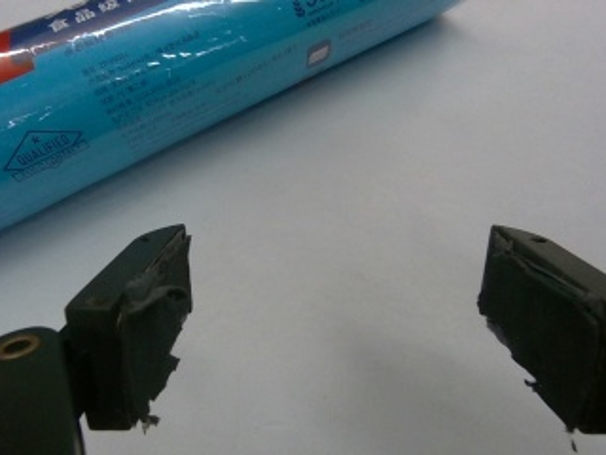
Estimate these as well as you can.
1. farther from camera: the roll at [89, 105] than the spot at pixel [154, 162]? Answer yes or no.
No.
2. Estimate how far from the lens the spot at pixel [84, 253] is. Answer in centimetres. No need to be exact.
The depth is 16cm.
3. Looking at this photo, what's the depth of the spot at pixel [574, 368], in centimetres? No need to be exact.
About 7cm.
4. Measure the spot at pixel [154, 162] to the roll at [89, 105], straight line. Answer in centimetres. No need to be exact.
About 4cm, straight-line.
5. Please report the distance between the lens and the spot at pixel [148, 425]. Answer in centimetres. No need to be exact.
Roughly 13cm.
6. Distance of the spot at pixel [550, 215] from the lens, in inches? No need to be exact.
Maybe 6in.
